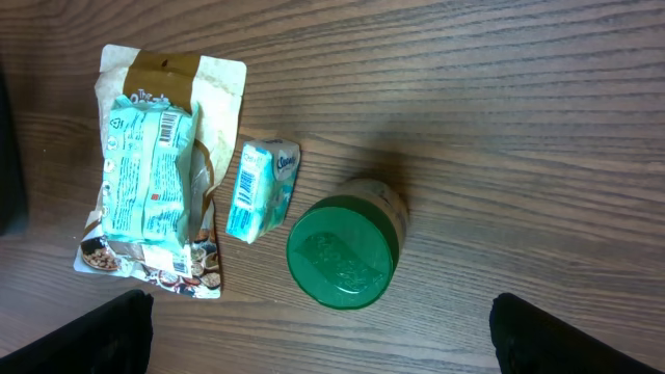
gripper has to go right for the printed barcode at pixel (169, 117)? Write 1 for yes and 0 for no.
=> 0
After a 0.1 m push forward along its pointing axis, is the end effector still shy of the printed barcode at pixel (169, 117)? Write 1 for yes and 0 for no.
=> 1
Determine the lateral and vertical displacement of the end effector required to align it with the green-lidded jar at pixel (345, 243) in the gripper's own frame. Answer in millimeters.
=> right by 9 / down by 39
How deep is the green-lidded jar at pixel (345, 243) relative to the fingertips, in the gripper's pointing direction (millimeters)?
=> 89
